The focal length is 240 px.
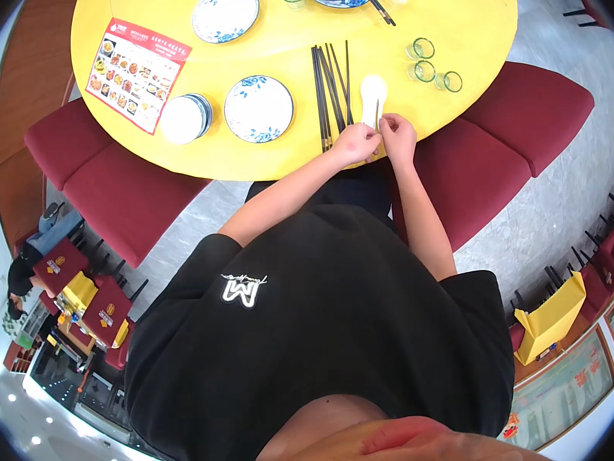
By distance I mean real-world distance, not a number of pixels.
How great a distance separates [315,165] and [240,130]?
25.0 centimetres

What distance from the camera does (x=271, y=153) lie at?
565mm

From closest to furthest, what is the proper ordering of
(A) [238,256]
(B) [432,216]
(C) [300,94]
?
(A) [238,256] → (B) [432,216] → (C) [300,94]

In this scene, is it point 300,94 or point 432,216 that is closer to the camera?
point 432,216

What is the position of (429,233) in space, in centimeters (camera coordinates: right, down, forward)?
(22.1, 0.7, 38.5)

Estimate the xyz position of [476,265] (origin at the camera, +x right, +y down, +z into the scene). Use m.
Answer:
(1.384, 0.296, 1.550)

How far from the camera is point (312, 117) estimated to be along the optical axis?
0.511 metres

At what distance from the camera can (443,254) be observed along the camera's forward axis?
1.204ft

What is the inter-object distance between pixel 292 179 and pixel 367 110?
0.277m

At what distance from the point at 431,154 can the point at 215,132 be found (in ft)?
1.806

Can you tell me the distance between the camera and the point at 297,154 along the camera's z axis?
0.563 meters

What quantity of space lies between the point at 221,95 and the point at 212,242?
0.383 m

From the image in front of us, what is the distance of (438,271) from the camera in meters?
0.359

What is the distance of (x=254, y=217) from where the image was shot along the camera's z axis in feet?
1.147

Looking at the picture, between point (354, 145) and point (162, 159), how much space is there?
21.34 inches

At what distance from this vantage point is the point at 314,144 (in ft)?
1.804

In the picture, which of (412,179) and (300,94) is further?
(300,94)

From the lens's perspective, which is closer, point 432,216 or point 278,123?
point 432,216

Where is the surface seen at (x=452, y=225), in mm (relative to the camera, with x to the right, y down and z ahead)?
(316, -9, 443)

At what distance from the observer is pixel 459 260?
1.595 meters

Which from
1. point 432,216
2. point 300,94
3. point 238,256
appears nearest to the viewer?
point 238,256

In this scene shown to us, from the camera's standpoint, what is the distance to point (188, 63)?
42.7 cm

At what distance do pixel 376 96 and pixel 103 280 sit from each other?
233.8 cm
